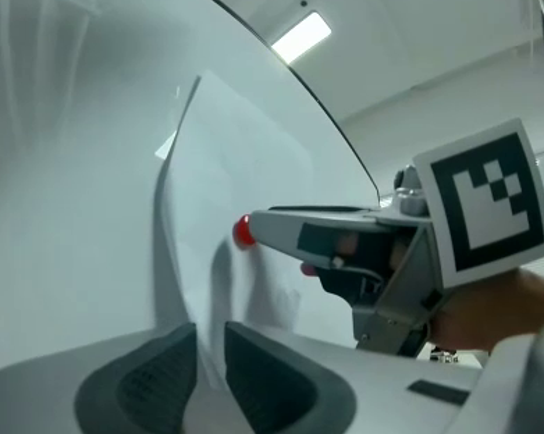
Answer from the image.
From the viewpoint of this photo, the paper seen at 238,189 is 20.4cm away.
The depth of point 189,191 minus the depth of point 118,313 comes out to 5.9cm.
Of point 48,79 and point 248,209, the camera is farther from point 248,209.
The depth of point 322,150 is 42.4cm.
The camera sees point 284,41 at a depth of 114.1cm.
From the look of it, point 308,252 is 14.3cm from the camera.
